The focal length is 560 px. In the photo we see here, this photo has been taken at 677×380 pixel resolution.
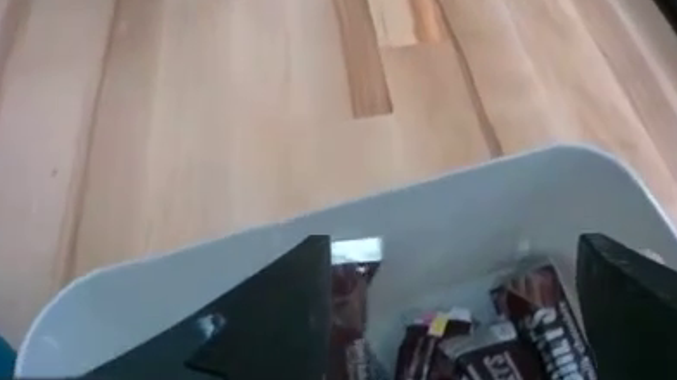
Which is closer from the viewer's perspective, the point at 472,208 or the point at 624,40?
the point at 472,208

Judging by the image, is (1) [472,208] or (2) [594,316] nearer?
(2) [594,316]

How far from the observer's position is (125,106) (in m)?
0.333

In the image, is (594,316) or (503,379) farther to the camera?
(503,379)

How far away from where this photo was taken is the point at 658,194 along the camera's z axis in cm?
25.9

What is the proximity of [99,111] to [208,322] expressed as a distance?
0.292 metres

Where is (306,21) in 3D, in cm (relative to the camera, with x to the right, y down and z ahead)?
(-1.9, -10.7, 35.9)

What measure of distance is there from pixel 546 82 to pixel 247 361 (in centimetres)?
28.8

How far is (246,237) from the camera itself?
0.184m

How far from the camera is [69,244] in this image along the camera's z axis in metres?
0.285

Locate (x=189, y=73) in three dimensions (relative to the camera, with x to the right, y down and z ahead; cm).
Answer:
(-8.6, -6.9, 34.2)

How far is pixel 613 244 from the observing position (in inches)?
3.79

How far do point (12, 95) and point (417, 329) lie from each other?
271 mm

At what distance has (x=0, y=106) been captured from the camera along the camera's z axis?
0.343m

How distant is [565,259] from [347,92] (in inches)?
6.23

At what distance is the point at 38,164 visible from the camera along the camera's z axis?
315 millimetres

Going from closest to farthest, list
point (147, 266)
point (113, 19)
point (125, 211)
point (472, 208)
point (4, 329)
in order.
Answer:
point (147, 266) → point (472, 208) → point (4, 329) → point (125, 211) → point (113, 19)

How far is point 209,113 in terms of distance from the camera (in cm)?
32.3

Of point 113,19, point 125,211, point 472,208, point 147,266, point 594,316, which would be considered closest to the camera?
point 594,316

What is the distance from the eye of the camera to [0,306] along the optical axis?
0.887 feet

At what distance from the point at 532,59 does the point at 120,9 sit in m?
0.268

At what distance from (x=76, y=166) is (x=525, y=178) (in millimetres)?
233

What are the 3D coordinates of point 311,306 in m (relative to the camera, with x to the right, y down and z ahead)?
(-0.004, 0.018, 0.088)
